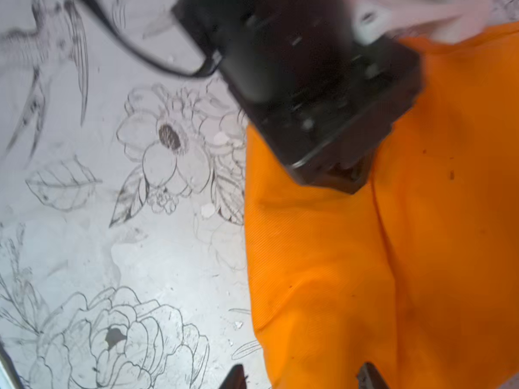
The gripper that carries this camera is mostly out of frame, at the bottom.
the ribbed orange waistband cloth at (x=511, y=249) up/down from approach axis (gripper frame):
3 cm down
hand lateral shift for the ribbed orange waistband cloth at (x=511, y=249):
15 cm right
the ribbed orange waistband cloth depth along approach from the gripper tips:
12 cm
